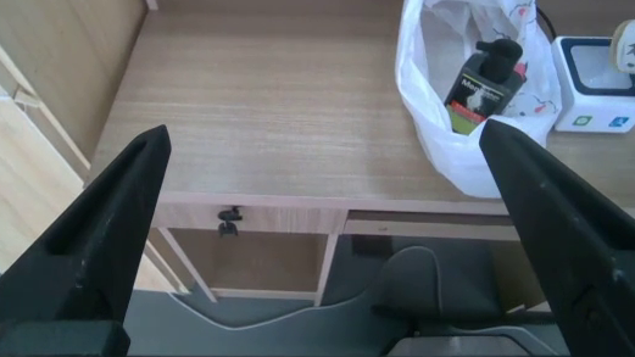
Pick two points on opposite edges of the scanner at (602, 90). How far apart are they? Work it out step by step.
Actual size ≈ 12.1 cm
Opposite edges: (602, 37), (602, 132)
Size in the image = 132 - 37 = 95 px
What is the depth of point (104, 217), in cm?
9.1
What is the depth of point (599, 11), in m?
0.64
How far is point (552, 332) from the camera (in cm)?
108.4
